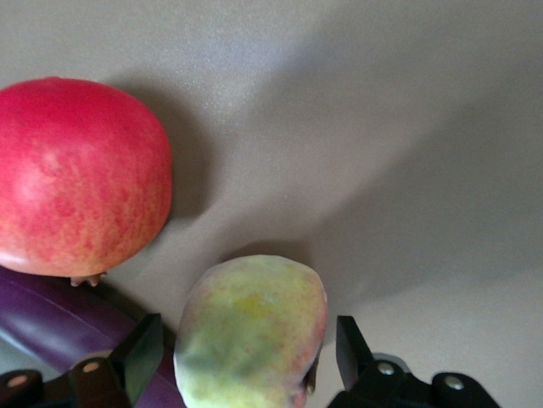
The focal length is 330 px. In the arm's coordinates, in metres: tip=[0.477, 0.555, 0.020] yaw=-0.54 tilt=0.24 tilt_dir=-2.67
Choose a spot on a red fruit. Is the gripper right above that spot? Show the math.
Red fruit: at (86, 153)
Where the gripper would land: (252, 325)
Gap right in the image ≈ -0.044 m
Gap up in the image ≈ 0.091 m
Image right, in the arm's axes = (cos(yaw), sin(yaw)) = (cos(-0.54), sin(-0.54)) = (0.858, -0.514)
Image up, in the arm's axes = (-sin(yaw), cos(yaw)) = (0.514, 0.858)
Move = gap right × image right + gap up × image up = -0.044 × (0.858, -0.514) + 0.091 × (0.514, 0.858) = (0.009, 0.101) m
Target = tip + move = (0.477, 0.555) + (0.009, 0.101) = (0.486, 0.656) m
Distance to move = √(0.009² + 0.101²) = 0.101 m
Lined up (within 0.02 m)? 0.101 ≥ 0.02, so no
